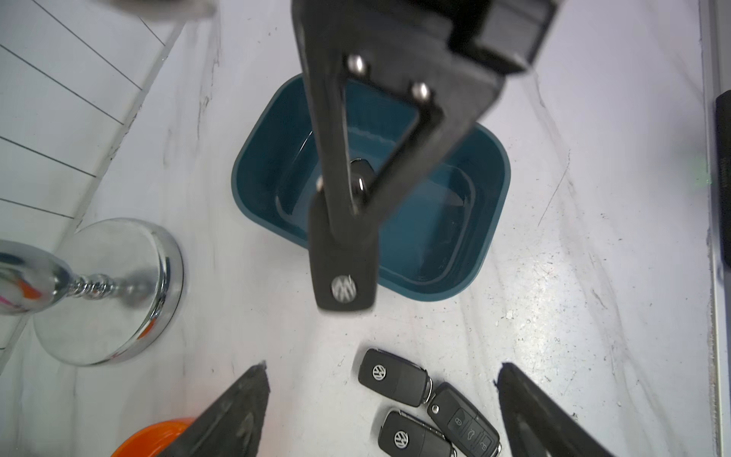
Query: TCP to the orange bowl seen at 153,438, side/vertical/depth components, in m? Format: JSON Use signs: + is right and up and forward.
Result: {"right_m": -0.191, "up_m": -0.161, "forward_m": 0.057}
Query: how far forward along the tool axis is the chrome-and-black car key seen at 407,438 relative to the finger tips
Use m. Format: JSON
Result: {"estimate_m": 0.059}
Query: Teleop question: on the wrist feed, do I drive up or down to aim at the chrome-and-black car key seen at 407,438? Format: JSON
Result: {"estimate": "down"}
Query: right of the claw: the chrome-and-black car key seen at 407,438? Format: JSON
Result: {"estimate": true}
